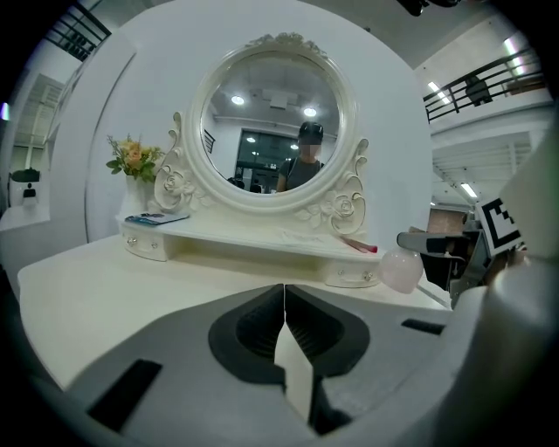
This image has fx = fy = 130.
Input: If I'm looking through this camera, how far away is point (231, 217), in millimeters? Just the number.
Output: 348
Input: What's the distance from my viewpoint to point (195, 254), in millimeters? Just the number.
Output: 317
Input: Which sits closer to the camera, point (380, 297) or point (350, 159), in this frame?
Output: point (380, 297)
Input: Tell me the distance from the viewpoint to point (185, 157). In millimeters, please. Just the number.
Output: 301
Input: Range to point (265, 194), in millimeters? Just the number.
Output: 340
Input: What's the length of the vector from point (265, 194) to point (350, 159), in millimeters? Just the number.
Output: 262
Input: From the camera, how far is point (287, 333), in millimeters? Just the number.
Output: 151
